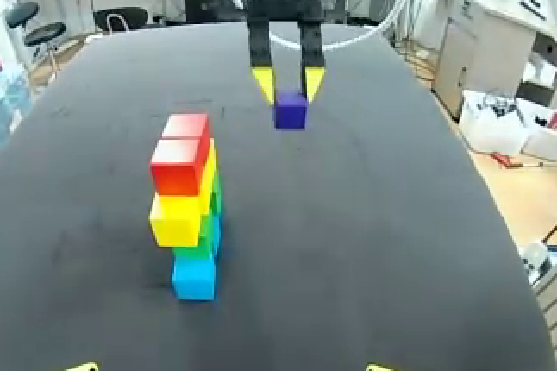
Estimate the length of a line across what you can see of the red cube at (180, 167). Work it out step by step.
True span ≈ 3.8 cm
Endpoints: (179, 140), (182, 193)
Apparent span = √((182 - 179)² + (193 - 140)²) = 53 px
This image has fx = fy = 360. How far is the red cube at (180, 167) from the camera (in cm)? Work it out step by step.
Depth = focal length · true span / apparent span = 360 · 3.8 / 53 = 25.8 cm
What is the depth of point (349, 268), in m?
0.317
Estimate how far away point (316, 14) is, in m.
0.304
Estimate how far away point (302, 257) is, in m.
0.327
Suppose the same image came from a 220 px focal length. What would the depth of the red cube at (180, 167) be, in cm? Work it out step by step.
Depth = focal length · true span / apparent span = 220 · 3.8 / 53 = 15.8 cm
